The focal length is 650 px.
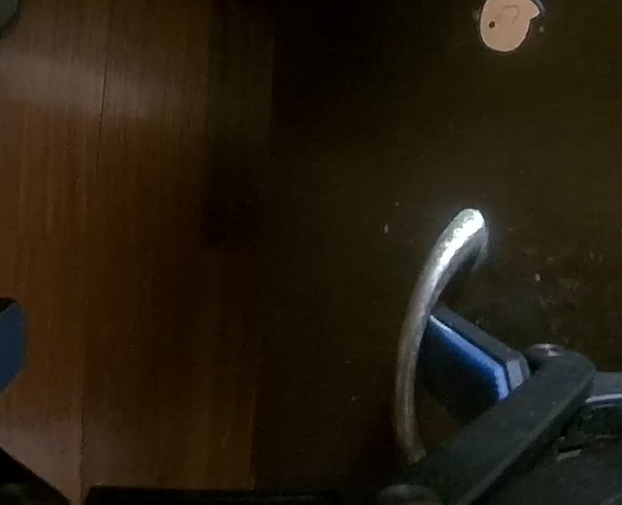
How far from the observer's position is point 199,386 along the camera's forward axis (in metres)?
0.56

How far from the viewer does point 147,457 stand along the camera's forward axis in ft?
1.73

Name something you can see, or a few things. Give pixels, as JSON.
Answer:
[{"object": "curved metal handle", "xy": [421, 299]}, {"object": "heart sticker", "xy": [507, 20]}]

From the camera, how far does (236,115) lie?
0.58 meters

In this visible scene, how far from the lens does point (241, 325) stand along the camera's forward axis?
58.6 cm
